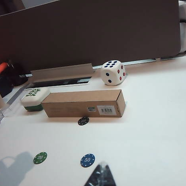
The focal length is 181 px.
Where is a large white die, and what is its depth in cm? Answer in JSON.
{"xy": [112, 72], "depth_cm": 72.2}
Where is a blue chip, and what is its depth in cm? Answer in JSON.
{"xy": [87, 160], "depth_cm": 47.1}
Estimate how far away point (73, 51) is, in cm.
89.3
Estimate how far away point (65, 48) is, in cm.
89.3
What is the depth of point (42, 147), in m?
0.555
